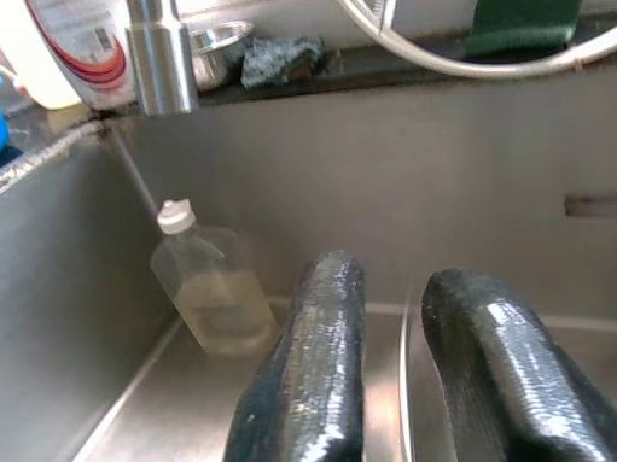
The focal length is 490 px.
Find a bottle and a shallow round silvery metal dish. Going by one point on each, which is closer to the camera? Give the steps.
Bottle: at (199, 263), depth ~ 42.2 cm
Shallow round silvery metal dish: at (219, 46), depth ~ 36.9 cm
Depths: 36.9 < 42.2
Closer: shallow round silvery metal dish
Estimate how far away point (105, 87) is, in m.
0.405
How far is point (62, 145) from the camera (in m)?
0.397
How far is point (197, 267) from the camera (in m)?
0.424
